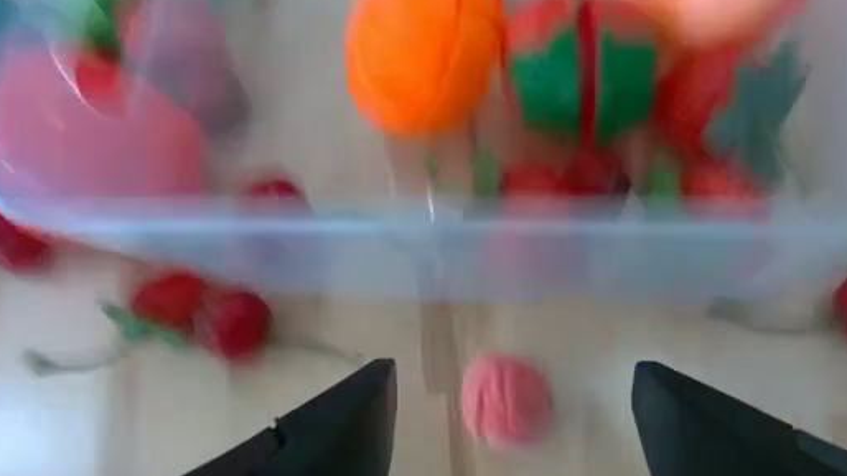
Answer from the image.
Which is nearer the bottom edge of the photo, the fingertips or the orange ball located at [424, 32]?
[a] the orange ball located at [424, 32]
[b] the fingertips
[b]
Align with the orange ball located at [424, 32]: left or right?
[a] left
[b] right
[a]
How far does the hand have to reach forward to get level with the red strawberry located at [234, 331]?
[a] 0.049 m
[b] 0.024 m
[a]
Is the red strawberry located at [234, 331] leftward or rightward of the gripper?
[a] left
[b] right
[a]
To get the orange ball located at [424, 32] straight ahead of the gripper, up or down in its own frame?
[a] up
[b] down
[a]
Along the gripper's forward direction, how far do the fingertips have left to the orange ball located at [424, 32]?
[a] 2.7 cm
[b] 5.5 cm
[b]
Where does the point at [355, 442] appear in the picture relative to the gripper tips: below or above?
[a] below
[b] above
[a]
